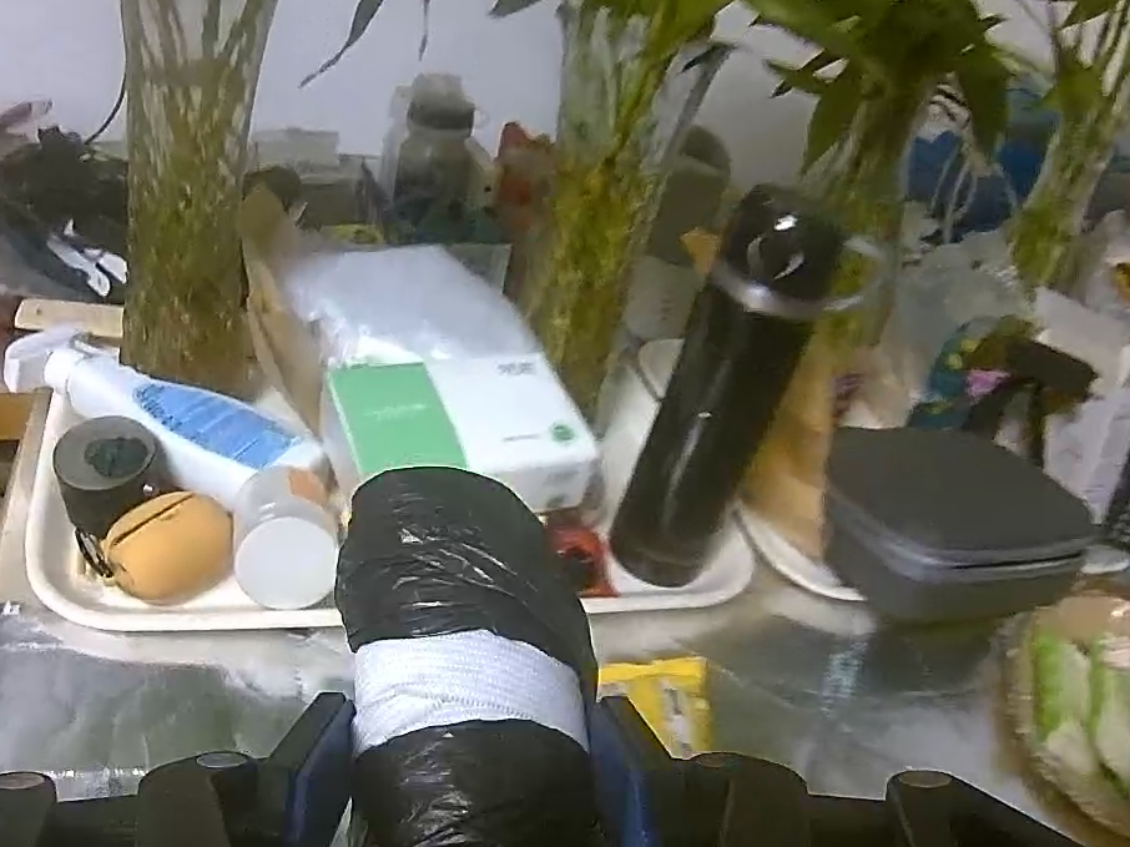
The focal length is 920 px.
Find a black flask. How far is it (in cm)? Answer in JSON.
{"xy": [715, 409], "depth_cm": 48.5}
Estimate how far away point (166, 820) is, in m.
0.087
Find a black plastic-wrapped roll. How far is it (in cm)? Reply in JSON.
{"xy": [470, 734], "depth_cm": 13.0}
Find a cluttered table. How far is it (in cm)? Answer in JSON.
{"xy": [795, 671], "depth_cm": 52.0}
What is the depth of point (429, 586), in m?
0.154
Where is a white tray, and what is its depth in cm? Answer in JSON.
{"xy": [130, 613], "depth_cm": 44.0}
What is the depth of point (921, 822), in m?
0.084
